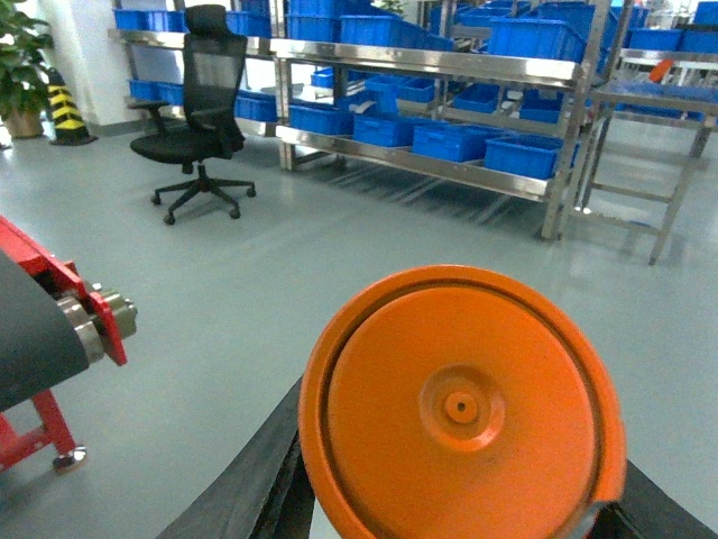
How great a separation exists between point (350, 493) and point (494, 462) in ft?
0.07

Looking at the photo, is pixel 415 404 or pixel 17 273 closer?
pixel 415 404

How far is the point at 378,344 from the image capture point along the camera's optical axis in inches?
2.65

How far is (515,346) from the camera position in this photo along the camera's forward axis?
67 millimetres

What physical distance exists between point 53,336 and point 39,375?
42 millimetres

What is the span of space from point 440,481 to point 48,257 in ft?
2.24

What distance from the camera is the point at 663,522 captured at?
6.4 cm

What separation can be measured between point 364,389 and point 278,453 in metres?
0.02

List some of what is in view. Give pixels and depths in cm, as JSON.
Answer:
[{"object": "round orange cap", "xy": [459, 410], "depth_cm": 6.6}]

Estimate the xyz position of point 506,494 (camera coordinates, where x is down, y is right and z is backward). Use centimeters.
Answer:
(3.0, 2.0, -6.4)

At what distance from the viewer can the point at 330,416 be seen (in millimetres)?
66

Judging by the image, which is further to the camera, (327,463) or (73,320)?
(73,320)

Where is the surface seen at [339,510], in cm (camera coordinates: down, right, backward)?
(3.3, -0.4, -6.3)

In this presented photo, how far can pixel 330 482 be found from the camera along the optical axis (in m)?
0.06

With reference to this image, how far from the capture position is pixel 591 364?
0.07 metres

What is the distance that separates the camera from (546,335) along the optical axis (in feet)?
0.22

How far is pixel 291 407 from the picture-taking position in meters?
0.07

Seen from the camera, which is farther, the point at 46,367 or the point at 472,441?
the point at 46,367
